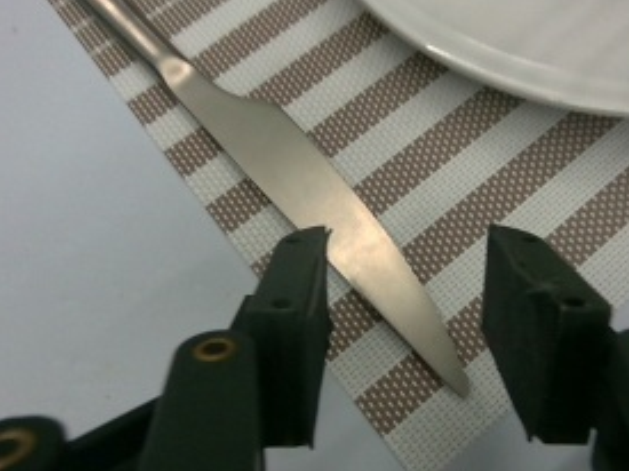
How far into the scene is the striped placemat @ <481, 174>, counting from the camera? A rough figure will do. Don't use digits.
One hundred thirty-seven millimetres
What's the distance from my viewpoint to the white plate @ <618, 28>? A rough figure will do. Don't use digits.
One hundred thirty-seven millimetres
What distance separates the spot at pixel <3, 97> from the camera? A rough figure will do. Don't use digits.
One hundred seventy-one millimetres
